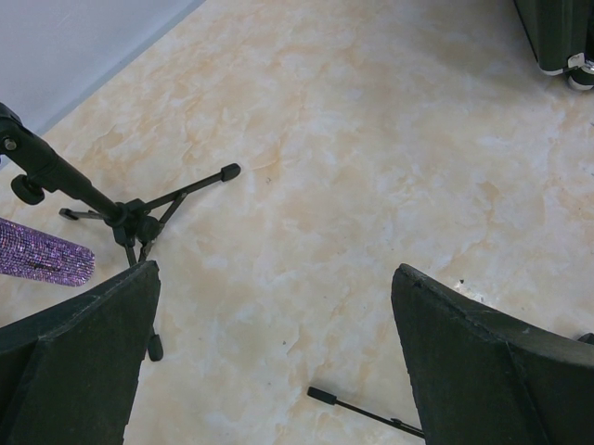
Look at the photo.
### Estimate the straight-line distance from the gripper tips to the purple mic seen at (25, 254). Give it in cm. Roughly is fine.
23 cm

